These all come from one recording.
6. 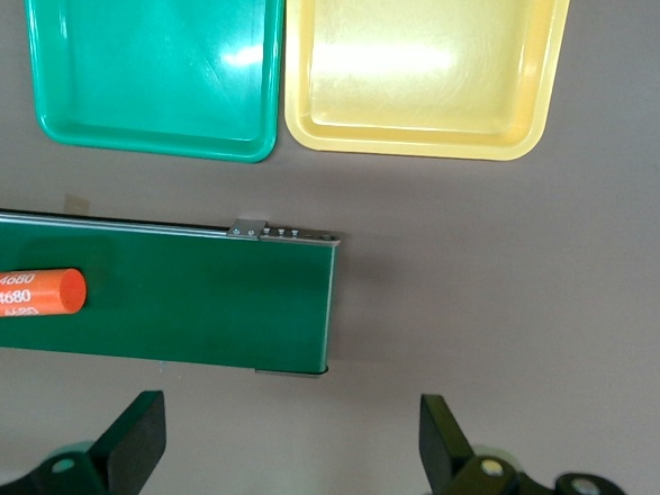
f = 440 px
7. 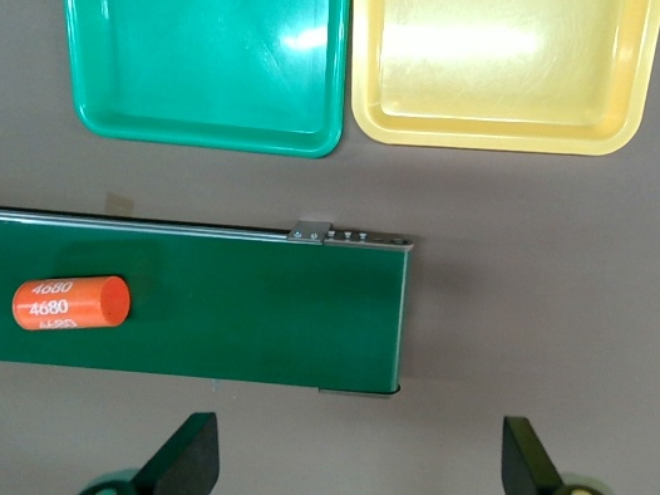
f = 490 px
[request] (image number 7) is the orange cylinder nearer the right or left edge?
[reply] left
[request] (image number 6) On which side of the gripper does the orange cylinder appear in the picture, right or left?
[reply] left
